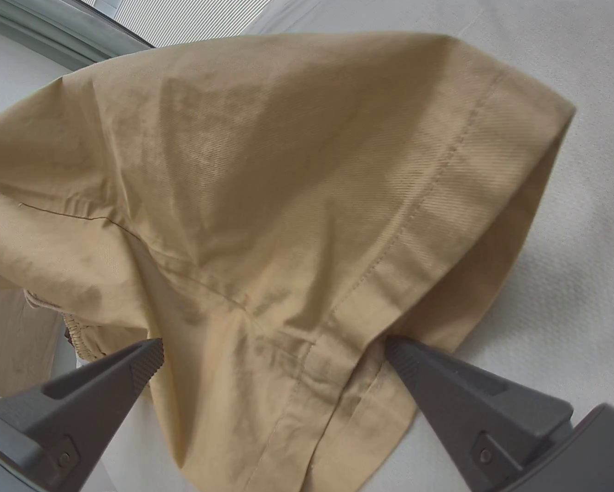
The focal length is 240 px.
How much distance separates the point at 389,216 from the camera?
0.243 feet

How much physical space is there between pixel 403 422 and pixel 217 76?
14.6cm

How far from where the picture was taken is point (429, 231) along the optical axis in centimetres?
6.6

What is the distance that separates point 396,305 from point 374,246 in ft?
0.073

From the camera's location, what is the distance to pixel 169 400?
0.106 metres

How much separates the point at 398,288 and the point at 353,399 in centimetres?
5.6

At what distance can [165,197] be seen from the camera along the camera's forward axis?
0.098m

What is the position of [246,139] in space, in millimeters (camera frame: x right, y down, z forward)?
(-20, -36, 75)

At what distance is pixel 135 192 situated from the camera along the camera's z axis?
108 millimetres

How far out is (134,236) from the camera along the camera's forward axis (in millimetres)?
131

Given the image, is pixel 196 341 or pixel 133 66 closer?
pixel 133 66

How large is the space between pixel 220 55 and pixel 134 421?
0.366 meters

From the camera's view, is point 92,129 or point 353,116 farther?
point 92,129

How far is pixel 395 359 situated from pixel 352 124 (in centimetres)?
8.6

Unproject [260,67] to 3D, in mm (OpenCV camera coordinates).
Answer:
(-13, -56, 62)

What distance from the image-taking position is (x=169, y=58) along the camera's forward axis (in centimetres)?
7.0

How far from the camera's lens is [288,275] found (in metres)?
0.102

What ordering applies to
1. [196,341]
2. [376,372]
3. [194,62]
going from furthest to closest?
[196,341]
[376,372]
[194,62]

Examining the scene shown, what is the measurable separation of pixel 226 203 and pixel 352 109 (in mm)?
59

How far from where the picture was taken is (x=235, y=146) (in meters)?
0.076

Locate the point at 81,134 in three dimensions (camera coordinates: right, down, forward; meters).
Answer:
(-0.145, -0.070, 0.102)

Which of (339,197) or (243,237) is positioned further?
(243,237)

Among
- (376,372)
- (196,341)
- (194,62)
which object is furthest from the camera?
(196,341)
